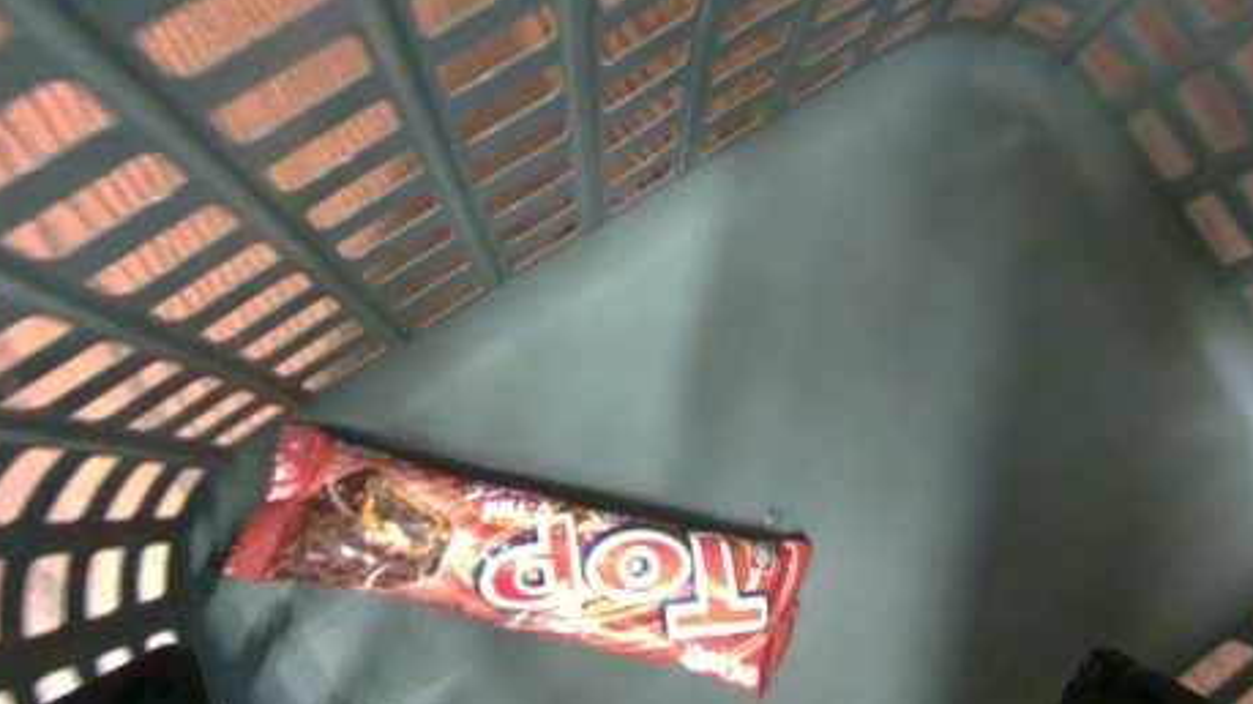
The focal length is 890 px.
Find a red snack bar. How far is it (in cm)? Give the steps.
Position in the image: (520, 560)
Edge pixels: (263, 497), (796, 616)
Size in the image = sqrt((796 - 263)^2 + (616 - 497)^2) = 546 px
Physical size: about 17.7 cm
Depth = focal length * physical size / size in the image = 890 * 17.7 / 546 = 28.9 cm
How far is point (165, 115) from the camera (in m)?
0.131
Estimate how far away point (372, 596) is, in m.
0.293
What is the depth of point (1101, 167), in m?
0.323
